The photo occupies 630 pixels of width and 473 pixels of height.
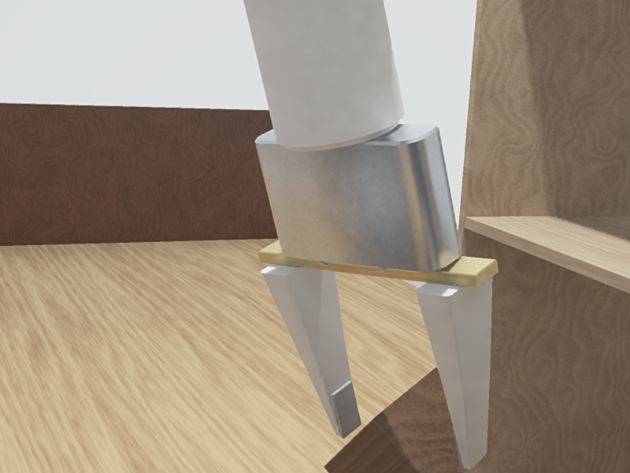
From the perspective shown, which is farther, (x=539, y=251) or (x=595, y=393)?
(x=595, y=393)

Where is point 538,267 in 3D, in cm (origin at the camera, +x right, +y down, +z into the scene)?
(14.6, 2.0, 69.1)

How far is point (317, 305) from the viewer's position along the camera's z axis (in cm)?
49.4

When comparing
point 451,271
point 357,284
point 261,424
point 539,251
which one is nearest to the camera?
point 451,271

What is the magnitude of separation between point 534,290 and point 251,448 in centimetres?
32.1

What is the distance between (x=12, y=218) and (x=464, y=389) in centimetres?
133.8

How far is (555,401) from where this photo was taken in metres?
0.72

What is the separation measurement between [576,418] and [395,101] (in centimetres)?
37.7

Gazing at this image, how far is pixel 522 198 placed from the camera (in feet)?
2.22

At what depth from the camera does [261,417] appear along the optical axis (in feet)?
3.21

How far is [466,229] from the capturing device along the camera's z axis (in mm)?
669

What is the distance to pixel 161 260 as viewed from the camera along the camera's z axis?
1624 mm

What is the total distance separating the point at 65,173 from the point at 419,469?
1317 millimetres

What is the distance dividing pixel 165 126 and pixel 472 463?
134.1 cm

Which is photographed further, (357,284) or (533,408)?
(357,284)

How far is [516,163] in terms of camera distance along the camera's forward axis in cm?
67.1

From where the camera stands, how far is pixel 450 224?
1.403ft

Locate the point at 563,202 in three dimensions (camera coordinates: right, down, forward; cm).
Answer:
(16.1, -2.2, 68.8)

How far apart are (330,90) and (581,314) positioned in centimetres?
36.2

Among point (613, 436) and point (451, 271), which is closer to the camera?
point (451, 271)

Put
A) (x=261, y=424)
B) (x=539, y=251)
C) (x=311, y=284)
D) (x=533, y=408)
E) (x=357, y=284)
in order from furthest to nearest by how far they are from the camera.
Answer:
(x=357, y=284)
(x=261, y=424)
(x=533, y=408)
(x=539, y=251)
(x=311, y=284)

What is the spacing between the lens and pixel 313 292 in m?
0.49

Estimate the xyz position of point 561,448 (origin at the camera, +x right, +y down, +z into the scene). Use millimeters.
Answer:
(168, 145, 725)
